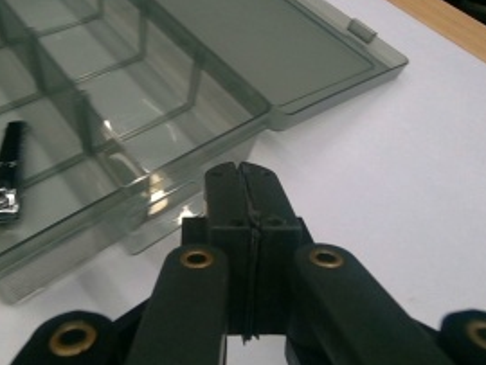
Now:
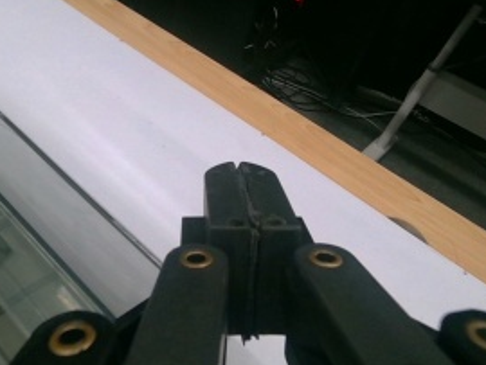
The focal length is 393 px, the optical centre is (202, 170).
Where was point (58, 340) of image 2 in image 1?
on the gripper
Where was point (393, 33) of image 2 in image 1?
out of view
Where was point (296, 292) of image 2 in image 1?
on the gripper
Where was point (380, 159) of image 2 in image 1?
hidden
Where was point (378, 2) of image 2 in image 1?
out of view
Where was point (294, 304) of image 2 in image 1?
on the gripper
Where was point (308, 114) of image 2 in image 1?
hidden
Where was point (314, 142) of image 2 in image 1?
out of view
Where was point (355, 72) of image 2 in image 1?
out of view
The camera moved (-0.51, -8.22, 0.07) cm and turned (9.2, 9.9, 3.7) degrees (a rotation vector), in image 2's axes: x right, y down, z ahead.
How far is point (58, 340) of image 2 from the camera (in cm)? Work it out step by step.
Match in image 1: it moves with the camera, so can't triangulate
Depth ≈ 5.5 cm
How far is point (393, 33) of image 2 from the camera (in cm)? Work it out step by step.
Match in image 1: out of view, so can't triangulate
Depth ≈ 156.6 cm
